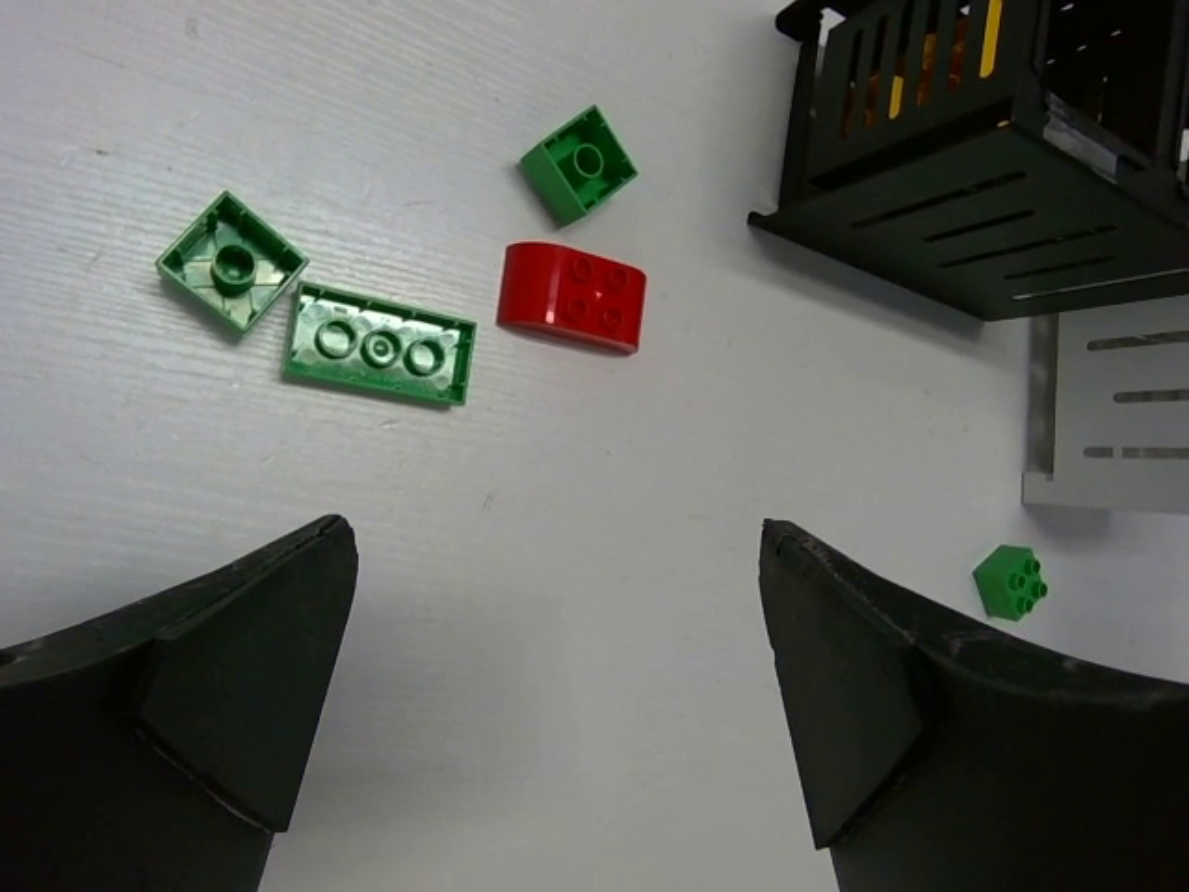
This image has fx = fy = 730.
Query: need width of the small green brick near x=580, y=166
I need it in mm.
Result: 37 mm
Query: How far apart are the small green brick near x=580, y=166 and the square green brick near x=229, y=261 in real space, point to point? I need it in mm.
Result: 138 mm
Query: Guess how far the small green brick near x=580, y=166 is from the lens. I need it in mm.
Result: 292 mm
